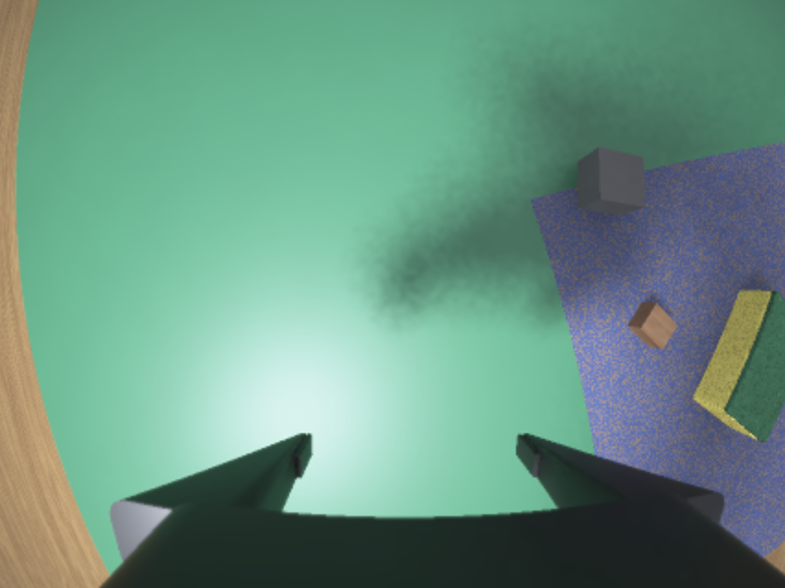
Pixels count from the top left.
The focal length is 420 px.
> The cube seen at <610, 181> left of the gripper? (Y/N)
N
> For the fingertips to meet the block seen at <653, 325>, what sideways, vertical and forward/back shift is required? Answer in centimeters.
right: 14.9 cm, up: 3.4 cm, forward: 8.1 cm
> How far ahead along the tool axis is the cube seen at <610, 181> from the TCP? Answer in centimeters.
around 6.9 cm
